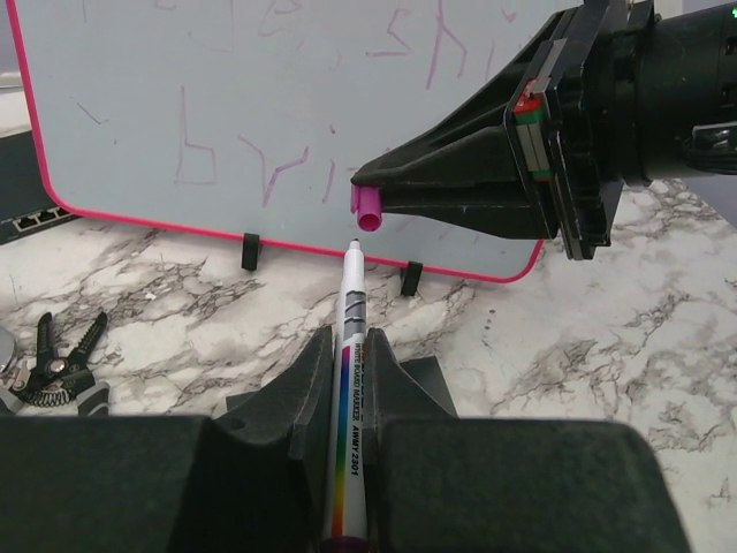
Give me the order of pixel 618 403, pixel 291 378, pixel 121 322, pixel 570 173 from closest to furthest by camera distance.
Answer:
pixel 291 378 < pixel 570 173 < pixel 121 322 < pixel 618 403

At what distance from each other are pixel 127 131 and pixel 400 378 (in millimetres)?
339

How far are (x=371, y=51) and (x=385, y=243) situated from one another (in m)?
0.151

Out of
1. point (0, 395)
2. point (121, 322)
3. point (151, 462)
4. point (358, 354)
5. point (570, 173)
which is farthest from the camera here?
point (121, 322)

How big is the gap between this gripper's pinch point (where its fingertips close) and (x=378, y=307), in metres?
0.250

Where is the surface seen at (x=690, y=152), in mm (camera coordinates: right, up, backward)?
(105, 43, -147)

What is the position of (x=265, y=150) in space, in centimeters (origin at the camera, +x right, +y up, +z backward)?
(-8.3, 10.2, -35.0)

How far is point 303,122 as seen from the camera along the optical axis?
1.114 ft

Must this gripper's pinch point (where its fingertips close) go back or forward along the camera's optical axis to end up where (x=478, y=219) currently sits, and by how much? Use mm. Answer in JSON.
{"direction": "forward", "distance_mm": 43}

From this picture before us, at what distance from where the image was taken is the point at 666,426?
379mm

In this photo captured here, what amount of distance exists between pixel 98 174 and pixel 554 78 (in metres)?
0.354

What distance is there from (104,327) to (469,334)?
29.6cm

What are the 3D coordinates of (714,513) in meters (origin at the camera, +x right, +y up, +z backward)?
(0.263, -0.178, -0.344)

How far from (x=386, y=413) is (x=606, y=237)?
0.471 ft

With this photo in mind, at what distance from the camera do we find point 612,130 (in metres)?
0.157

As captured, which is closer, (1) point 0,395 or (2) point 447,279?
(1) point 0,395

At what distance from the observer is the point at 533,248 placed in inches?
15.52

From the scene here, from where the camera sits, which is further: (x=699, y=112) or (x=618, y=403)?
(x=618, y=403)

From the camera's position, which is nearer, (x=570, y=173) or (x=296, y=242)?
(x=570, y=173)

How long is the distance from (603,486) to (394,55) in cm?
33.2

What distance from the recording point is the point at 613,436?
0.036 metres

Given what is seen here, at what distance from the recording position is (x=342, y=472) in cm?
9.8

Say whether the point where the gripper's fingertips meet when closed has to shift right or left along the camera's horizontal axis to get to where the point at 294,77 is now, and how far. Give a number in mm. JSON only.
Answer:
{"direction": "left", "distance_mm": 49}

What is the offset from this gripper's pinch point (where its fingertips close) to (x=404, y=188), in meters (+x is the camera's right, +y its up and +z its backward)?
(0.021, 0.061, -0.053)

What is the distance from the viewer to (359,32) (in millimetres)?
308

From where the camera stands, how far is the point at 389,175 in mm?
198

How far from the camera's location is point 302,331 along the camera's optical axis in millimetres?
373
